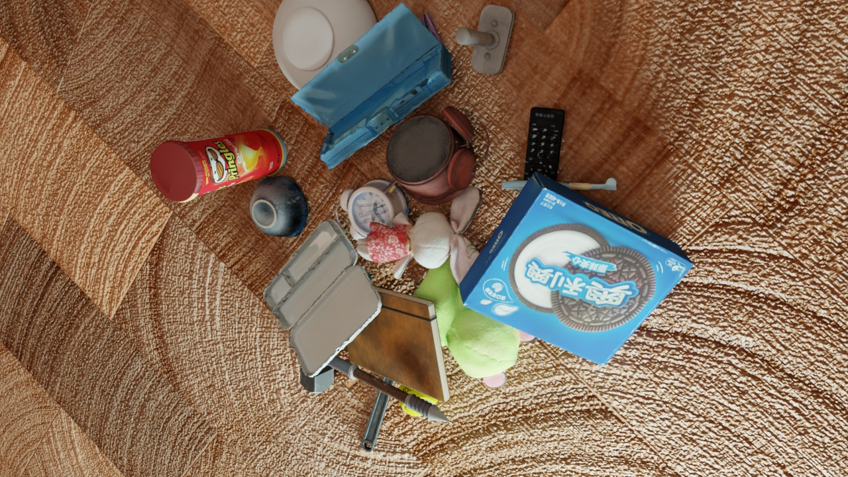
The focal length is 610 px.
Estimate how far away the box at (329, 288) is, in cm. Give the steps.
Edge pixels: (333, 220), (308, 376)
Physical size ~ 25.7 cm
Apparent size = sqrt((333 - 308)**2 + (376 - 220)**2) = 158 px
Distance = focal length * physical size / apparent size = 610 * 25.7 / 158 = 99.2 cm
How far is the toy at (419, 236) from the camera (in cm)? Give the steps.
Edge pixels: (357, 250), (481, 203)
Physical size ~ 19.2 cm
Apparent size = sqrt((481 - 357)**2 + (250 - 203)**2) = 133 px
Distance = focal length * physical size / apparent size = 610 * 19.2 / 133 = 88.1 cm
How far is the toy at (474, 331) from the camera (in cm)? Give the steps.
Edge pixels: (423, 277), (512, 366)
Physical size ~ 18.9 cm
Apparent size = sqrt((512 - 423)**2 + (366 - 277)**2) = 126 px
Distance = focal length * physical size / apparent size = 610 * 18.9 / 126 = 91.5 cm
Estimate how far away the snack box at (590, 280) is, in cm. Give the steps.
Edge pixels: (491, 236), (649, 316)
Physical size ~ 23.5 cm
Apparent size = sqrt((649 - 491)**2 + (316 - 236)**2) = 177 px
Distance = focal length * physical size / apparent size = 610 * 23.5 / 177 = 81.0 cm
